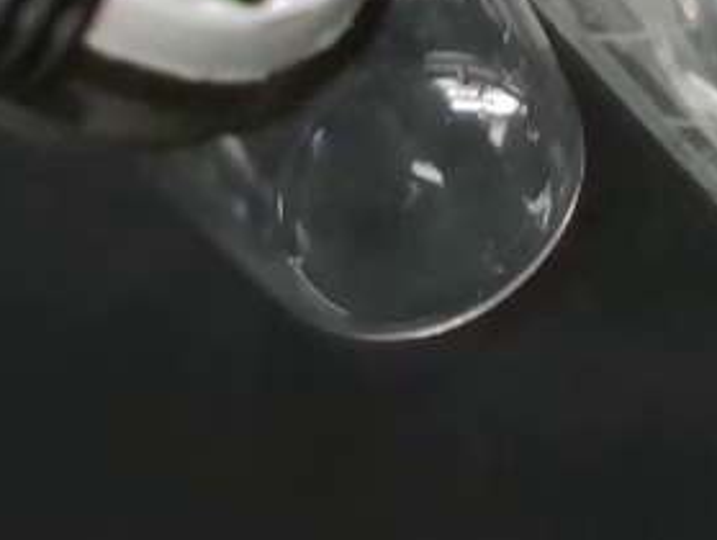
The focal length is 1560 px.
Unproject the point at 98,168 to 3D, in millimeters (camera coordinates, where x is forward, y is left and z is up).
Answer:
(318, 52, 21)

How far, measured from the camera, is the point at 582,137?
10.87 inches

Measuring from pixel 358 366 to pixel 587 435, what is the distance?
4.4 cm

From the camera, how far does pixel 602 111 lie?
0.909ft

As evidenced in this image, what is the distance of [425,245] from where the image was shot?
0.915ft

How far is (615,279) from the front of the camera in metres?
0.261

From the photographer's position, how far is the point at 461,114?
0.948ft

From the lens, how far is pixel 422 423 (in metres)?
0.264

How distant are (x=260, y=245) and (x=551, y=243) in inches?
2.23

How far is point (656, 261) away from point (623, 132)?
0.027 meters

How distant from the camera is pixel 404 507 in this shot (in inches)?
10.17

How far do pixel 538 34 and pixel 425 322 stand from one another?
0.060 m

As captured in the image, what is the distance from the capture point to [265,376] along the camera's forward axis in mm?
280

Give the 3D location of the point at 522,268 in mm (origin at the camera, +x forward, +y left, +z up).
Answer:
(269, -28, 0)

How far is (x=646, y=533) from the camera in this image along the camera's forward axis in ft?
0.790

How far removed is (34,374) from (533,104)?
106mm

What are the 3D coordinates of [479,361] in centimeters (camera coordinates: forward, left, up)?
(26.4, -2.0, -1.5)

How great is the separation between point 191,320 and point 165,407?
1.7 centimetres
